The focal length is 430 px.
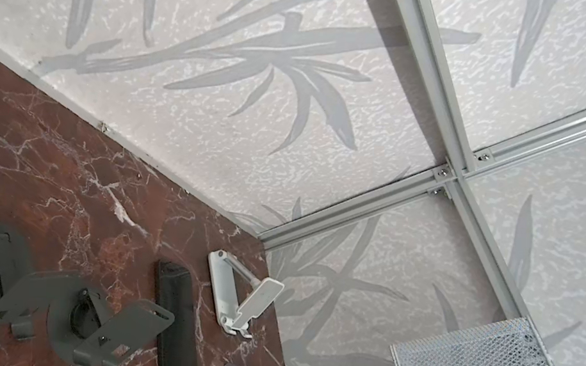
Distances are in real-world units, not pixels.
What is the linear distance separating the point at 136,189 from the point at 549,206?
0.650 metres

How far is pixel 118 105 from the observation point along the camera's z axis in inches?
21.96

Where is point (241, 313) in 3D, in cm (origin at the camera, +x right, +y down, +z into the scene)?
(-8.0, 18.2, 64.5)

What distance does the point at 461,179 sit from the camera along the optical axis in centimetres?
85.7

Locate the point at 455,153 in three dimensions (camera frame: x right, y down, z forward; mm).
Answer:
(242, -44, 794)

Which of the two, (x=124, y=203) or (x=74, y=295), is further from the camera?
(x=124, y=203)

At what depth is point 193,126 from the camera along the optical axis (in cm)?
63.7

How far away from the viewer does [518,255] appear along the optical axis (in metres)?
0.807

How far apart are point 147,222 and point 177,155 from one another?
151 millimetres

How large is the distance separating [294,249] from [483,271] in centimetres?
32.9

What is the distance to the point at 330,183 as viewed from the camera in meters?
0.867

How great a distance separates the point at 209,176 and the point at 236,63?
0.239 metres

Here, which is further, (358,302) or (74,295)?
(358,302)

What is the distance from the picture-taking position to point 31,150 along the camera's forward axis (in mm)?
405

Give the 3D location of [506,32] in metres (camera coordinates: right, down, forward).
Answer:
(0.254, -0.179, 0.649)

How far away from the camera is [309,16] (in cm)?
53.9

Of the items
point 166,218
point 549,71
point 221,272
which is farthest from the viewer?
point 549,71

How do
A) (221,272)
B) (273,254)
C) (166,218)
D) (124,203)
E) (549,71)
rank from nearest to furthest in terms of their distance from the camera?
1. (124,203)
2. (166,218)
3. (221,272)
4. (549,71)
5. (273,254)

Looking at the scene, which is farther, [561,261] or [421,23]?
[561,261]

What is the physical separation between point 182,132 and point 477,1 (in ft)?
1.301

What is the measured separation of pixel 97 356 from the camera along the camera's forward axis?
36.5 centimetres

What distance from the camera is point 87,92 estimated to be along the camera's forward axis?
52.4 centimetres

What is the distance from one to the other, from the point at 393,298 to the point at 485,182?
0.798 ft
